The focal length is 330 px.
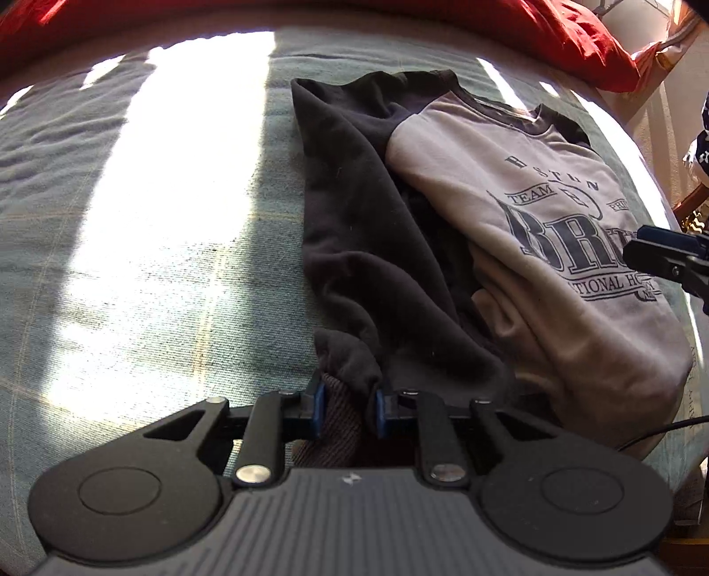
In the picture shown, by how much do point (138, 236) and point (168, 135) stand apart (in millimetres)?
111

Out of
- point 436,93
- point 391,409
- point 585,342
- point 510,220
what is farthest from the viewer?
point 436,93

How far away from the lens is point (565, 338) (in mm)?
157

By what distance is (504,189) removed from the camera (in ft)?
0.736

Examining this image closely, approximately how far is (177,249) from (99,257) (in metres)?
0.067

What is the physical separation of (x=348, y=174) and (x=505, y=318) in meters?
0.140

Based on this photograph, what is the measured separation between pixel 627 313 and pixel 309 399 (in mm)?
223

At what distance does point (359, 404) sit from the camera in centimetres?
15.1

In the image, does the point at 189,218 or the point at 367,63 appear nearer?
the point at 189,218

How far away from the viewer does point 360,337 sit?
0.558 feet

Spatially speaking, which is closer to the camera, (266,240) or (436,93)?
(266,240)

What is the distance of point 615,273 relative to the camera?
0.179 m

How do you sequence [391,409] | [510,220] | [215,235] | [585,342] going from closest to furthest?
[391,409]
[585,342]
[510,220]
[215,235]

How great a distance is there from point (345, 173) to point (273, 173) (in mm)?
59

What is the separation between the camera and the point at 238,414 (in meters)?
0.090

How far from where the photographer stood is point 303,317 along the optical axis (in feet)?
0.655

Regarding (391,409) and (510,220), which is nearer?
(391,409)

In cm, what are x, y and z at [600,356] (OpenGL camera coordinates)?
(14.6, -3.4, -15.1)

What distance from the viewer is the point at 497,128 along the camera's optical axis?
0.972ft

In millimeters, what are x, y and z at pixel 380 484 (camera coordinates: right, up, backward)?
(6, -37, -58)

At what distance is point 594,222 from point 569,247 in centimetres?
4.6

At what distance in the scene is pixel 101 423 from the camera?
151 millimetres

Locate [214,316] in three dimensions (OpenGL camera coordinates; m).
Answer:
(-0.084, -0.011, -0.190)
